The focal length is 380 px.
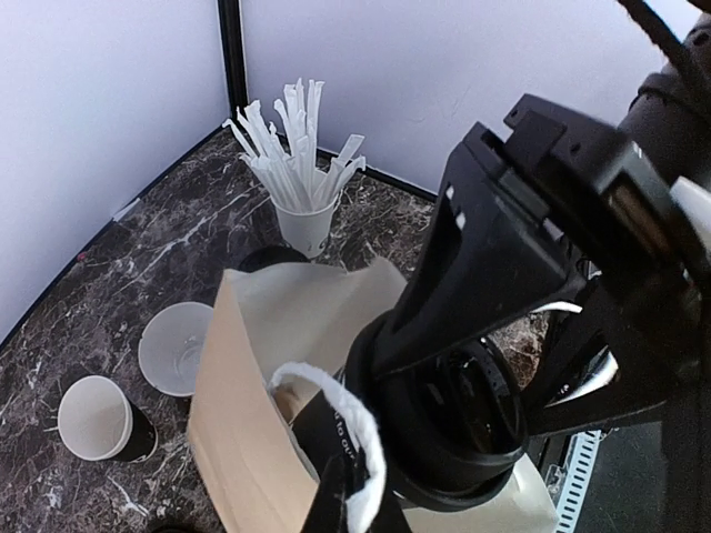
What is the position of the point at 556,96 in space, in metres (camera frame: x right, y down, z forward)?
(0.309, -0.254, 0.465)

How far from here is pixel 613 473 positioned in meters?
0.38

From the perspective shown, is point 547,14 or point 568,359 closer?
point 568,359

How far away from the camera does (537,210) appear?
8.2 centimetres

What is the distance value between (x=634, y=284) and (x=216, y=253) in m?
0.55

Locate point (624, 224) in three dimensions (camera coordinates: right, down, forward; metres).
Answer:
(0.061, -0.009, 0.068)

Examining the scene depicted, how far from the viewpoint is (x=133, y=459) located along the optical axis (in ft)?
1.12

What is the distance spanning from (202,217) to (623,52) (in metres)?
0.69

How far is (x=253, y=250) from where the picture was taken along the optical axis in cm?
56.3

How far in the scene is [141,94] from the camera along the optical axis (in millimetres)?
542

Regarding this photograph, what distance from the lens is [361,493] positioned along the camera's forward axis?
2.83 inches

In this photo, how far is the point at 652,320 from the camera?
74 mm

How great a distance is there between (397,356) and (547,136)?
7.6 centimetres

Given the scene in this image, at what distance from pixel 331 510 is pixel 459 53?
59.8 cm

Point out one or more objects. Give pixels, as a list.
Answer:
- white cord handle [367, 439]

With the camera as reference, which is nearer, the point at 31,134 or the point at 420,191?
the point at 31,134

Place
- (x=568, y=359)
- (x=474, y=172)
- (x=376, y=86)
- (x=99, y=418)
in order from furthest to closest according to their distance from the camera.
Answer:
(x=376, y=86) > (x=99, y=418) > (x=568, y=359) > (x=474, y=172)

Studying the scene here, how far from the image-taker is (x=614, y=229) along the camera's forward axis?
72 millimetres
